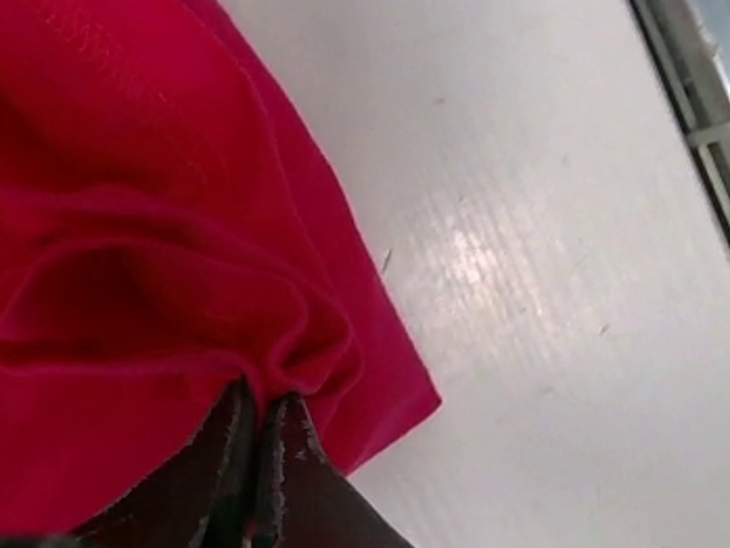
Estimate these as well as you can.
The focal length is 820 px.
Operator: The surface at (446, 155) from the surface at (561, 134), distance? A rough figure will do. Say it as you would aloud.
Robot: twenty-eight millimetres
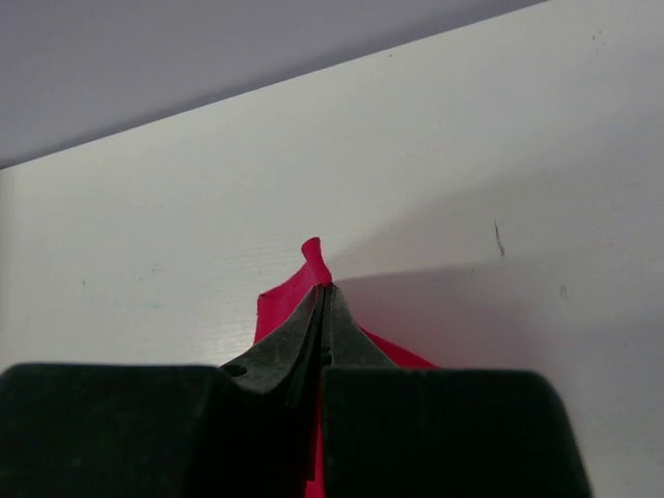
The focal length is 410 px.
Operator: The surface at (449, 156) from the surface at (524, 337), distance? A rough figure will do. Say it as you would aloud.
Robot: one hundred thirty-one millimetres
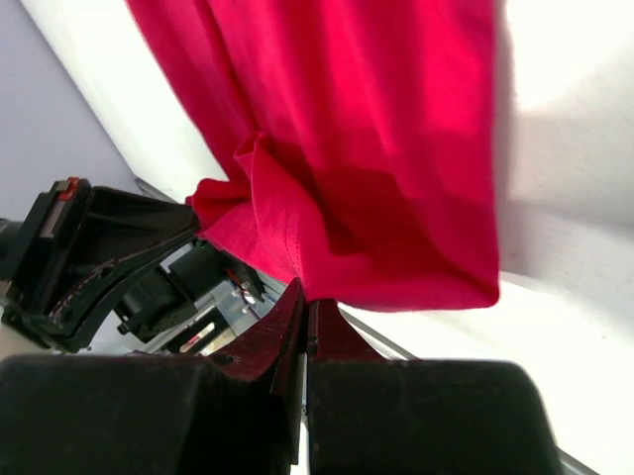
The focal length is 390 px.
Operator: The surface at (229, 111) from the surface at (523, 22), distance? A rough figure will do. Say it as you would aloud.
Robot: one hundred eighty-seven millimetres
